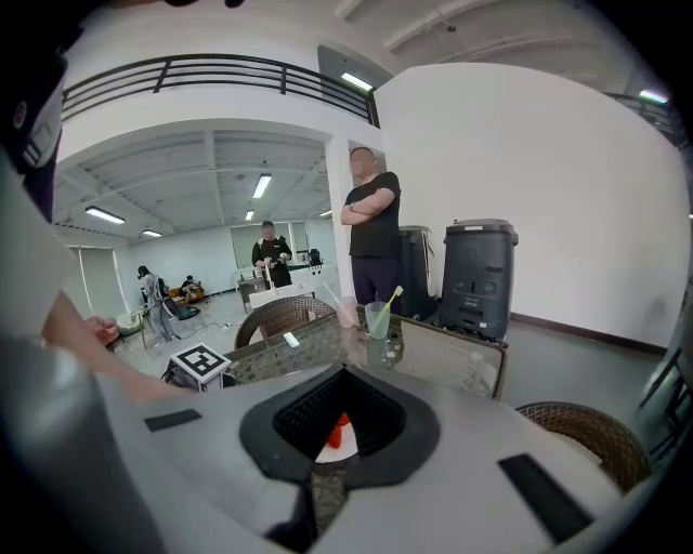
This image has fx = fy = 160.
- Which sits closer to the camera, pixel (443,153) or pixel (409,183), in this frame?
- Pixel (443,153).
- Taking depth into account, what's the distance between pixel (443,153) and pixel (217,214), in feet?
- 17.3 feet.
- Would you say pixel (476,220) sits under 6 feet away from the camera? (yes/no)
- Yes.
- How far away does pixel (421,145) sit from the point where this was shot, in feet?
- 5.2 feet.
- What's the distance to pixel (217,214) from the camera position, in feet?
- 12.1 feet.
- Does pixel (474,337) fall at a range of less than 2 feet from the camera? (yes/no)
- No.
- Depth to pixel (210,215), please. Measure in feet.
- 11.8 feet.
